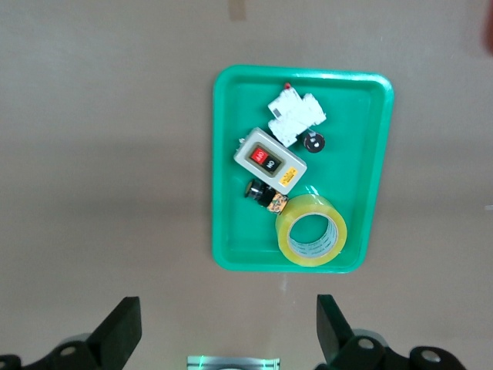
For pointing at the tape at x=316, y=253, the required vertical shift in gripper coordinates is down.
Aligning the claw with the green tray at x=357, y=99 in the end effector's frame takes 17.6 centimetres right and 17.2 centimetres up.
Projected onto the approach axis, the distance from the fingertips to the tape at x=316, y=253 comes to 33.0 centimetres.
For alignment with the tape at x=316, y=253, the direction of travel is right.
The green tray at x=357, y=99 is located 39.6 centimetres from the end effector's fingertips.
